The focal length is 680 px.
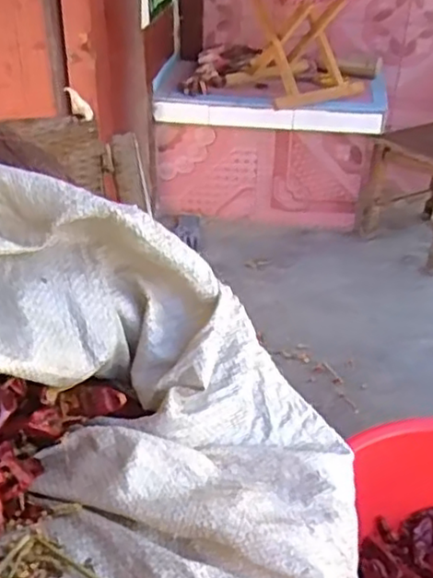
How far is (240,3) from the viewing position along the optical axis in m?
1.674

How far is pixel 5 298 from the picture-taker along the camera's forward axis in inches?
16.84

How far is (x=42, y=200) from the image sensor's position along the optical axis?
0.423 m

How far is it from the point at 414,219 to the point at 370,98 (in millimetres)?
340

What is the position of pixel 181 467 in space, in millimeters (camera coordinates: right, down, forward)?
(-23, 120, 447)

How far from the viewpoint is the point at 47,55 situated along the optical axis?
145.7 cm

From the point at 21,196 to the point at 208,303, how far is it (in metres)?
0.151

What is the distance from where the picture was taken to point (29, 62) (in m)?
1.471

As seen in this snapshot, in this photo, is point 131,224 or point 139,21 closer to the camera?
point 131,224

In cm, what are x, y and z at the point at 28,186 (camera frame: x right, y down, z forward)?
(-11.7, -6.4, 41.9)

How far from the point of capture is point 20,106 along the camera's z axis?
5.003 feet

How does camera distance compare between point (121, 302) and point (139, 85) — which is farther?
point (139, 85)

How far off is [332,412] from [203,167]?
74.8 cm

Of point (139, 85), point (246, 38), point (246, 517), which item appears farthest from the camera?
point (246, 38)

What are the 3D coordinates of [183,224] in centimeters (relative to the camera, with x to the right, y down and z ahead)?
(-8.8, -17.1, 180.8)

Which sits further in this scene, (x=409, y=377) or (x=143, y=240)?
(x=409, y=377)

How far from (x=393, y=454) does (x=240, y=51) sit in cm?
105.0

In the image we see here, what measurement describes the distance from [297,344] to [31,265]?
3.474 ft

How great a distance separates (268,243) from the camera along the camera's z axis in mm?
1741

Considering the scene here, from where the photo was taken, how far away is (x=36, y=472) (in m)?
0.438

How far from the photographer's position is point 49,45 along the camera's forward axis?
4.740ft

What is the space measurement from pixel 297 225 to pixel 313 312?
32.4cm

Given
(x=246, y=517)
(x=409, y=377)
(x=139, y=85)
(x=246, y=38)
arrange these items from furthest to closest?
(x=246, y=38) > (x=139, y=85) > (x=409, y=377) > (x=246, y=517)
